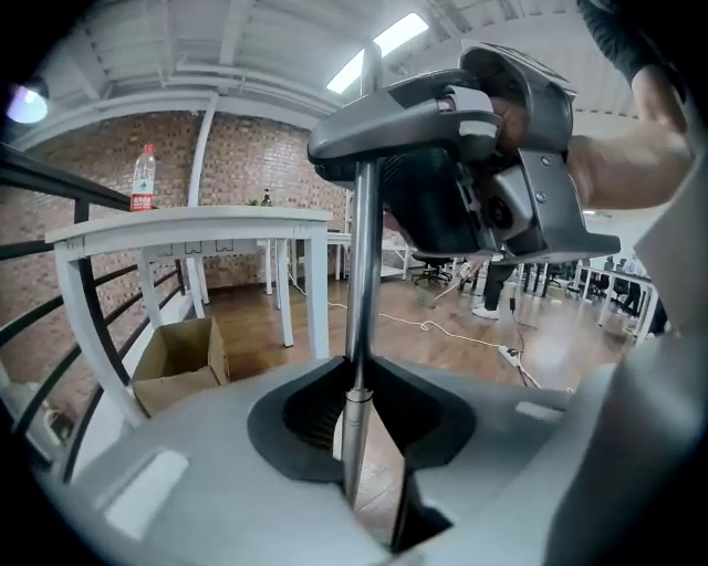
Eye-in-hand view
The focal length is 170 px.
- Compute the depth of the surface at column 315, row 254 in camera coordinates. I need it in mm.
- Somewhere near 444 mm.
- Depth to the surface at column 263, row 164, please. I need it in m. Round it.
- 1.60 m.
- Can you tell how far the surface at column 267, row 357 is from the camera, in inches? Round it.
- Depth: 32 in.
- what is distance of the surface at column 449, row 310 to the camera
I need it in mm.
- About 1608 mm.
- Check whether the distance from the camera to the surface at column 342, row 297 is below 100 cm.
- No
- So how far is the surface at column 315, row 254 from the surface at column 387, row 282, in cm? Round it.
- About 223 cm, straight-line.
